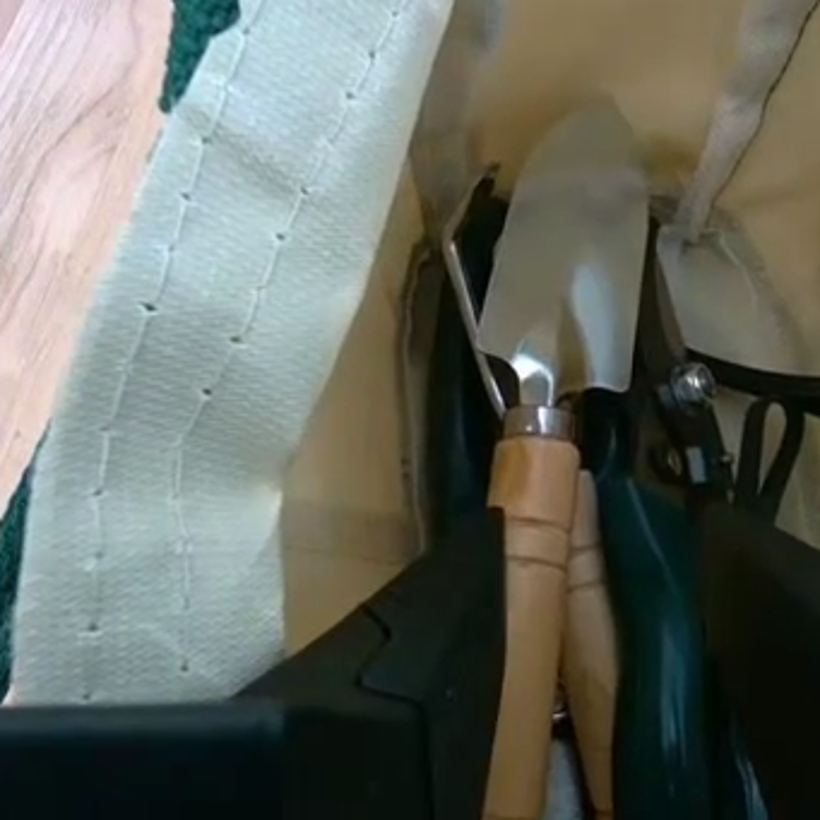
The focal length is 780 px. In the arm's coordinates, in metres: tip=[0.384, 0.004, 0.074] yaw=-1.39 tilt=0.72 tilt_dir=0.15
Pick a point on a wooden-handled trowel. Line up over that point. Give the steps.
Wooden-handled trowel: at (556, 366)
Spot straight below the gripper: (573, 570)
Gap right in the image ~ -0.003 m
Gap up in the image ~ 0.041 m
Image right, in the arm's axes = (cos(yaw), sin(yaw)) = (cos(-1.39), sin(-1.39)) = (0.180, -0.984)
Image up, in the arm's axes = (-sin(yaw), cos(yaw)) = (0.984, 0.180)
Move = gap right * image right + gap up * image up = -0.003 * (0.180, -0.984) + 0.041 * (0.984, 0.180) = (0.040, 0.010) m
Goal = tip + move = (0.384, 0.004) + (0.040, 0.010) = (0.424, 0.014) m
Distance to move = sqrt(0.040**2 + 0.010**2) = 0.041 m
Lined up before moving (within 0.02 m)? 0.041 >= 0.02, so no
